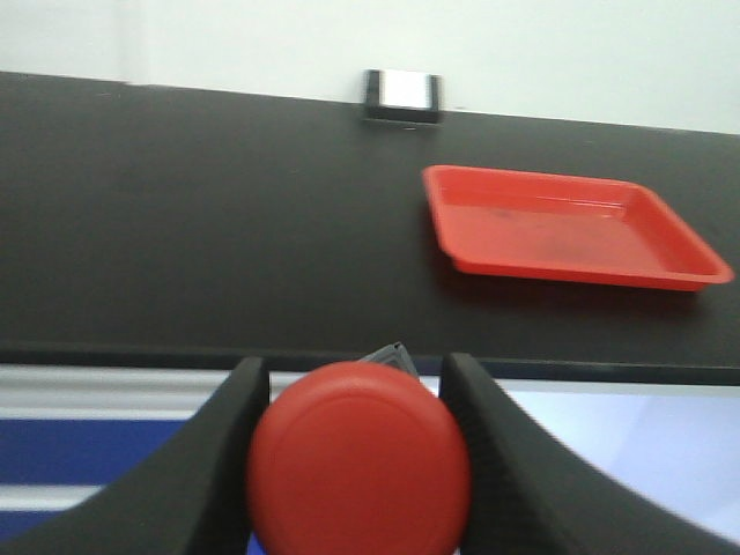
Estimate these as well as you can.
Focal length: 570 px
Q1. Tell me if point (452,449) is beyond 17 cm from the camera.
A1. Nope.

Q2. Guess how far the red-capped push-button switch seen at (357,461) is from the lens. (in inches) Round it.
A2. 4 in.

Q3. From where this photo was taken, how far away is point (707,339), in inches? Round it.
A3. 23 in.

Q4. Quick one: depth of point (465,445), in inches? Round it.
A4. 4 in.

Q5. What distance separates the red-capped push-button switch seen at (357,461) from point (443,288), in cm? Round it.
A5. 52 cm.

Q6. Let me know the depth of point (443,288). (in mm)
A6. 614 mm.

